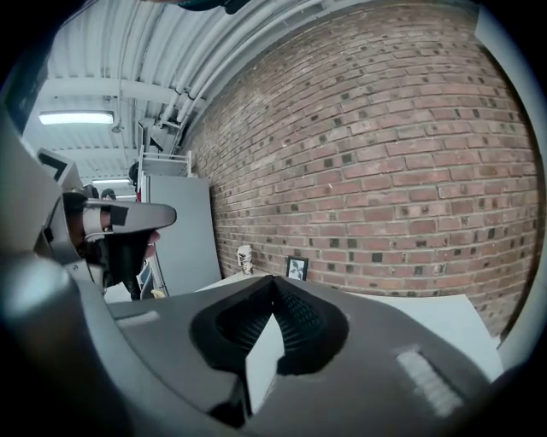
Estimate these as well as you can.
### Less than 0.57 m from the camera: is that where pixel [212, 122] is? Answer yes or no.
no

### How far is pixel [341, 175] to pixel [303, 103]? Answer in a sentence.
The distance from pixel [341, 175] to pixel [303, 103] is 0.411 m.

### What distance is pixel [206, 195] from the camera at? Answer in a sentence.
In camera coordinates, pixel [206, 195] has a depth of 1.011 m.

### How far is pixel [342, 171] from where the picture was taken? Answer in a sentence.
The distance from the camera to pixel [342, 171] comes out to 0.463 m.

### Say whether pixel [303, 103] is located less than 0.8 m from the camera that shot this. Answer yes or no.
yes

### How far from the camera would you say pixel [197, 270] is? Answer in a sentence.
The distance between the lens and pixel [197, 270] is 0.892 m.

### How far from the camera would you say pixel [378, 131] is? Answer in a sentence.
The estimated depth of pixel [378, 131] from the camera is 0.352 m.

